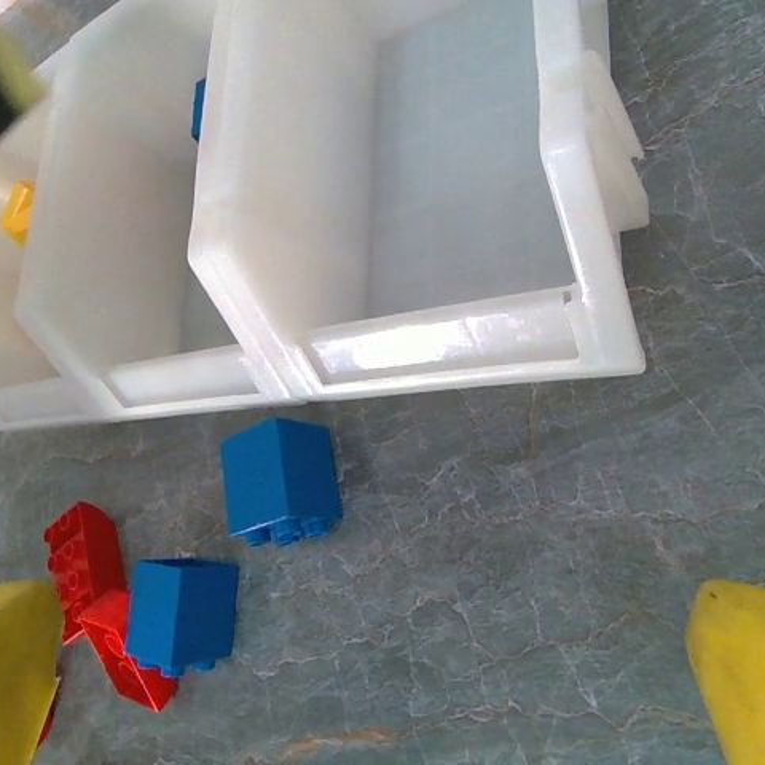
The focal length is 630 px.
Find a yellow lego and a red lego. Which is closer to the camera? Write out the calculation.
Yellow lego: at (15, 219), depth ≈ 34.1 cm
Red lego: at (104, 620), depth ≈ 26.8 cm
Compare the depths: 26.8 < 34.1
Closer: red lego
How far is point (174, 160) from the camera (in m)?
0.334
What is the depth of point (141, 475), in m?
0.328
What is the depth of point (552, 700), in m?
0.188
